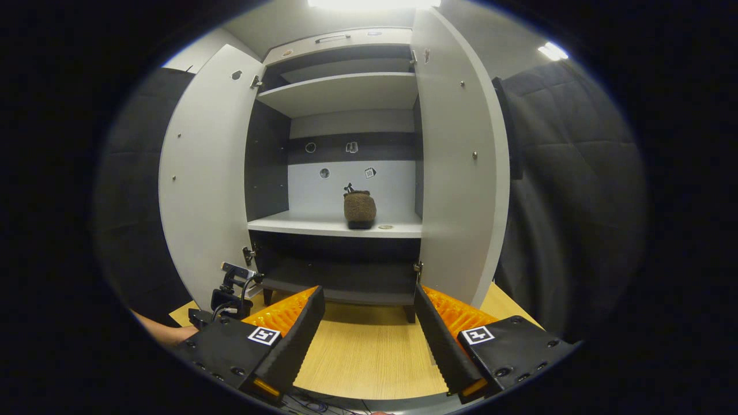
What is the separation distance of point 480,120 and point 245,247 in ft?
1.889

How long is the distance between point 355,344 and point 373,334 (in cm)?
6.4

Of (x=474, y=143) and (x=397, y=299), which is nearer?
(x=474, y=143)

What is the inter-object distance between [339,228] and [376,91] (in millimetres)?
476

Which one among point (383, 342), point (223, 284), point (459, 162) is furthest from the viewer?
point (383, 342)

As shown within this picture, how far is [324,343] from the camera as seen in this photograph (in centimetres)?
34.1

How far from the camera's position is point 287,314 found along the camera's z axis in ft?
0.302

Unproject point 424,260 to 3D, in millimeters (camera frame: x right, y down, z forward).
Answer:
(112, 115, 358)

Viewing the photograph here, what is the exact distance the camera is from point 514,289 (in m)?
0.682

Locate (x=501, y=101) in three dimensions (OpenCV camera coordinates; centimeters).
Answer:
(84.9, -80.9, 73.6)

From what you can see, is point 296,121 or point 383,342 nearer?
point 383,342

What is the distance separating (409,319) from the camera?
43.9cm

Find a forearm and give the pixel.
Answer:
(167, 334)

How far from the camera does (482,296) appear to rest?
138mm

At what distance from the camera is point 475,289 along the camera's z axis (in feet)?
0.462

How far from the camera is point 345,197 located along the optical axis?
0.432 meters

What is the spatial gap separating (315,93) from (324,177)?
0.356 meters

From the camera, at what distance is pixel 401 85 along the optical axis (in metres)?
0.404
